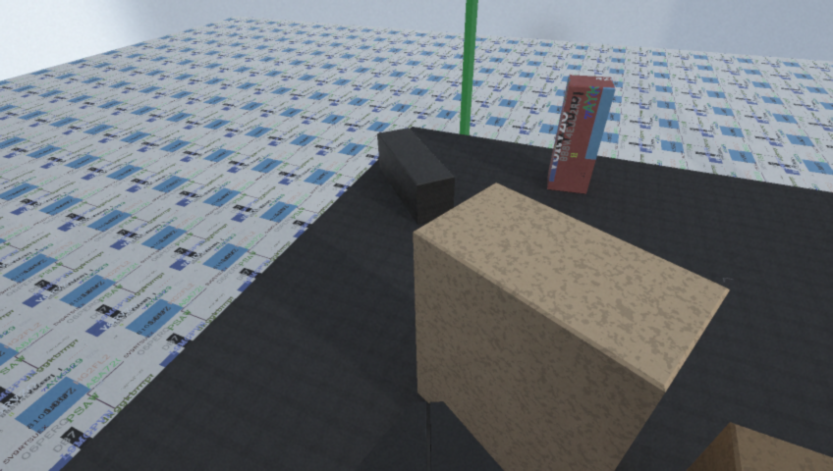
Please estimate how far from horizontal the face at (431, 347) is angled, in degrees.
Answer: 90 deg.
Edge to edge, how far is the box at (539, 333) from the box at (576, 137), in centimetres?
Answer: 15.8 cm.
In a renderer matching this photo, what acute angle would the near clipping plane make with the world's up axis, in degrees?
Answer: 38 deg.
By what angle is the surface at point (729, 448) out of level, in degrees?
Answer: 88 deg.
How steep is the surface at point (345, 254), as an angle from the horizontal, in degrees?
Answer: 0 deg.
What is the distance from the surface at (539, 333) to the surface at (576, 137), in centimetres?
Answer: 22.0 cm.
